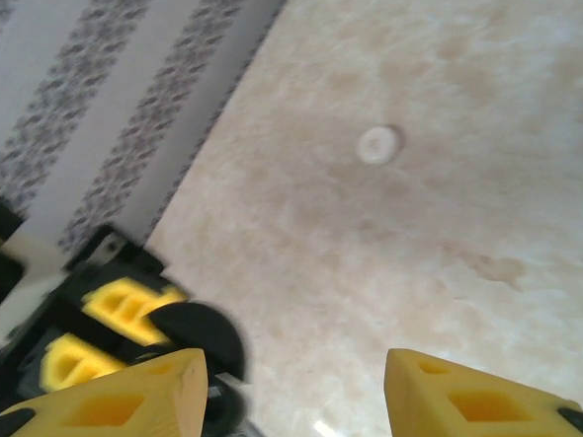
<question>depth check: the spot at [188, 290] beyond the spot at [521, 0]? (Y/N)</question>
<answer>Y</answer>
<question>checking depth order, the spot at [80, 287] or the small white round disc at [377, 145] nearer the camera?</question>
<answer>spot at [80, 287]</answer>
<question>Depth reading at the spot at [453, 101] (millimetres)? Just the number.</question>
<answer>442</answer>
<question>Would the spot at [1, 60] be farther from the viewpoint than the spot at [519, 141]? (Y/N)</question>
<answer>Y</answer>
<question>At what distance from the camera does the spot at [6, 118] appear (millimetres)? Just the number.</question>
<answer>538</answer>
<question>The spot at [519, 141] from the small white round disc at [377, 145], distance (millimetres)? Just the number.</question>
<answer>145</answer>
